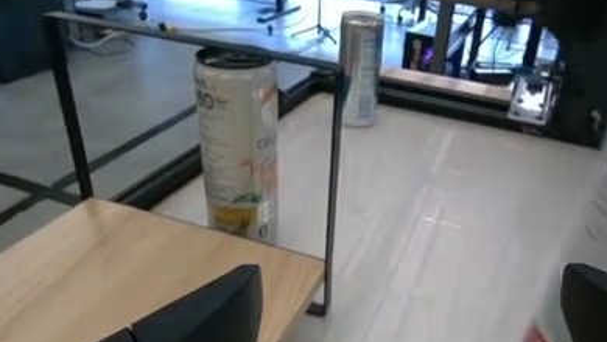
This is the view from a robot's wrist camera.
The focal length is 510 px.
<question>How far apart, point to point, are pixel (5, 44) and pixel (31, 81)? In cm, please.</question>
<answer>24.5</answer>
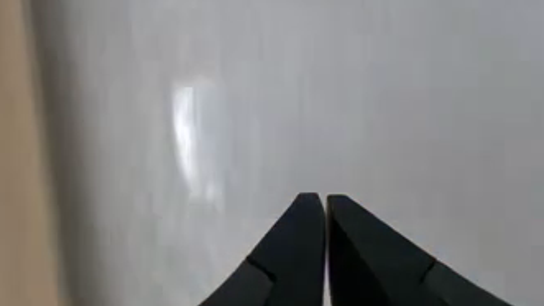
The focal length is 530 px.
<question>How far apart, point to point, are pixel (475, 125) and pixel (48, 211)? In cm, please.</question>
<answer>25.0</answer>
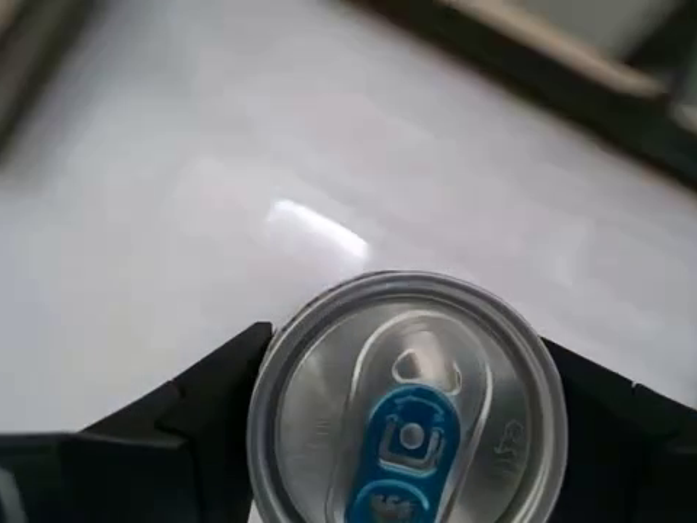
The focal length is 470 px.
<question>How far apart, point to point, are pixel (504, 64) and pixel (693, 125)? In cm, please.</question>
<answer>10.4</answer>
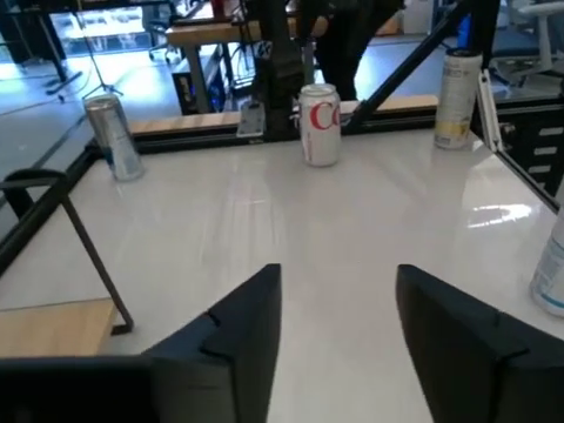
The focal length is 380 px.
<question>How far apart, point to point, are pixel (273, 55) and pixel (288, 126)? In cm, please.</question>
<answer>13.9</answer>
